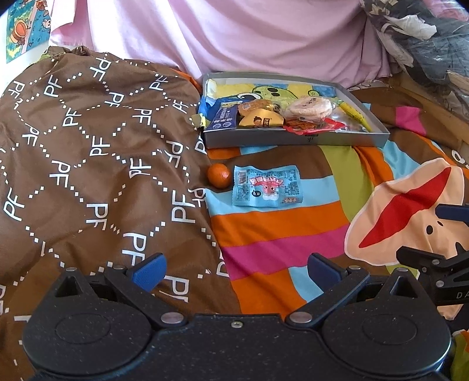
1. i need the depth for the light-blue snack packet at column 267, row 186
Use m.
0.279 meters from the camera.
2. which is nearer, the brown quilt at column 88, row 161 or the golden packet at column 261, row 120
The brown quilt is closer.
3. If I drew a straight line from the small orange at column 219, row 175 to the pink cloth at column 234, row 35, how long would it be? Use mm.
That's roughly 379 millimeters.
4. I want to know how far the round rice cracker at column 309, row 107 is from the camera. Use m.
Around 0.322 meters.
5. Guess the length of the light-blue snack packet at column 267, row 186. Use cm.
around 8.7 centimeters
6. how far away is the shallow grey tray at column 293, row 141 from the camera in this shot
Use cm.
About 33.7 centimeters from the camera.
